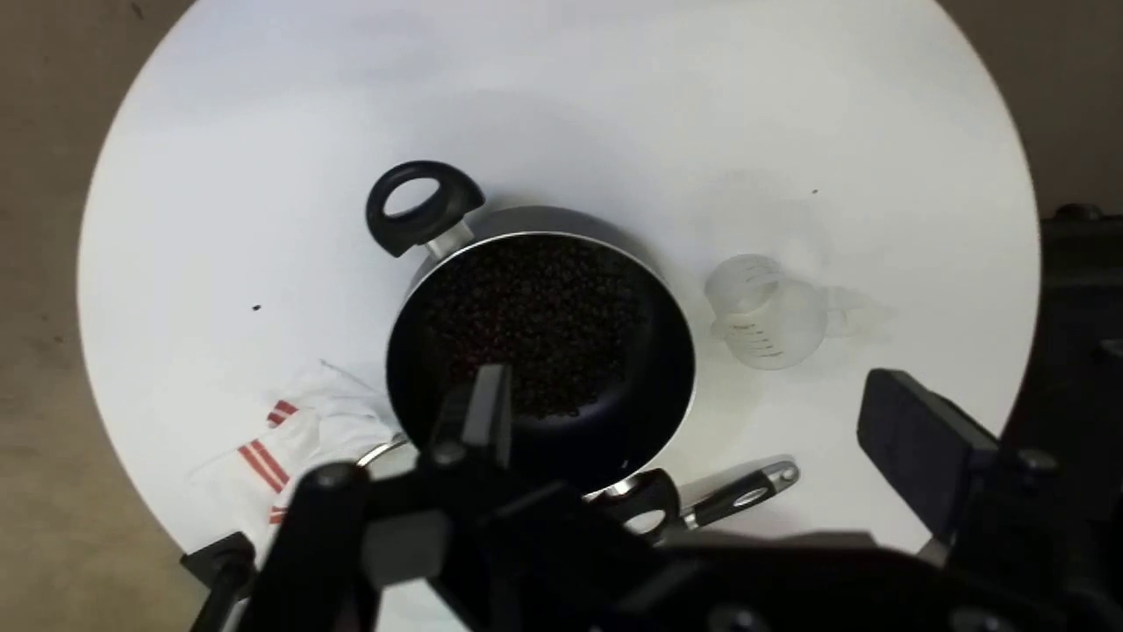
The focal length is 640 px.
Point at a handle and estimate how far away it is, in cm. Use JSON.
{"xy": [411, 229], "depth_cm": 44.8}
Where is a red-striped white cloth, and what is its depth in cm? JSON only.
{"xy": [329, 420], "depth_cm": 64.0}
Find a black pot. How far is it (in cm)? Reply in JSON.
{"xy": [590, 448], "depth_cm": 60.4}
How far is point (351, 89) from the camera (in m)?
0.508
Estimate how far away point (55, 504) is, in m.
1.741
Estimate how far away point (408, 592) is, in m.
0.749
